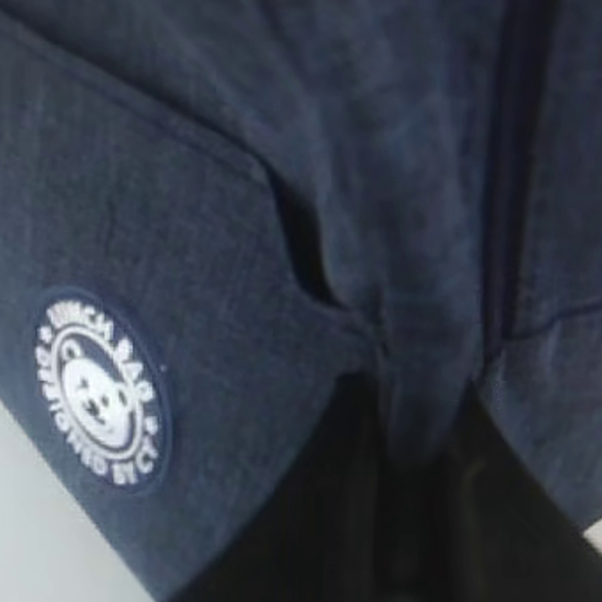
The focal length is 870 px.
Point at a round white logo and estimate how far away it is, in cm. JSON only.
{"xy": [101, 388], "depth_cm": 14.7}
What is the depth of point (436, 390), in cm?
11.1
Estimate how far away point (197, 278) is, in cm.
12.2
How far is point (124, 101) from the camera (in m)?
0.122
